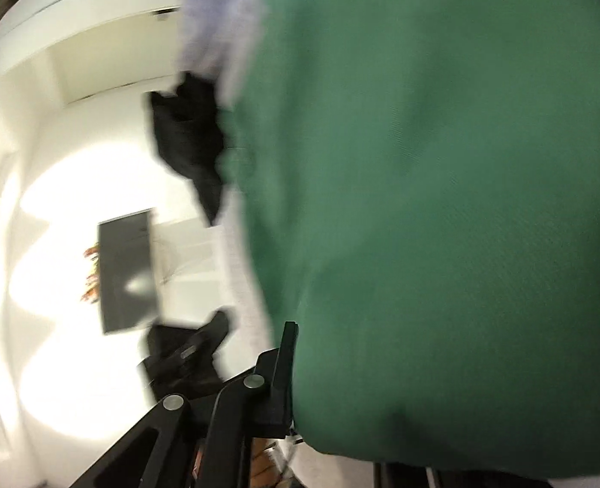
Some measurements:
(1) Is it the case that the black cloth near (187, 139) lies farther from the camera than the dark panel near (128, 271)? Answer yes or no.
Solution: No
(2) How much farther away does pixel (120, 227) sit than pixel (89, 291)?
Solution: 19 centimeters
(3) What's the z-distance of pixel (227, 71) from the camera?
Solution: 39 centimeters
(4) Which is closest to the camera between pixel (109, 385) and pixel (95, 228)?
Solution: Pixel (109, 385)
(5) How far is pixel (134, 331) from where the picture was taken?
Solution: 112 centimeters
